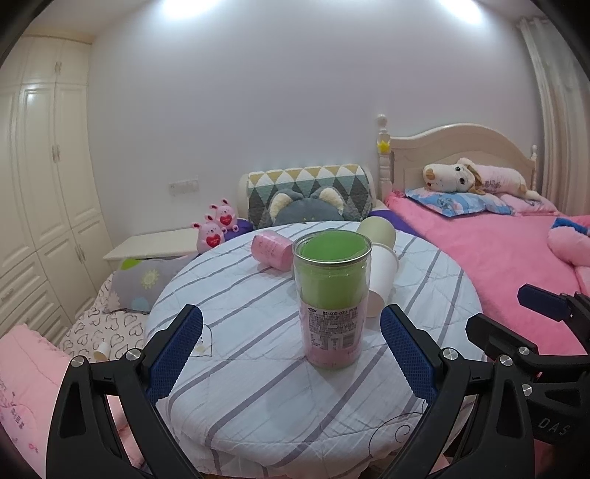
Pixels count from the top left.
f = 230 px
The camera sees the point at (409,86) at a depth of 39.9 inches.
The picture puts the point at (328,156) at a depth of 49.1 inches.
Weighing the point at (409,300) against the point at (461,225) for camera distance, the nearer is the point at (409,300).
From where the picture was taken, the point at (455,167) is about 40.1 inches away.
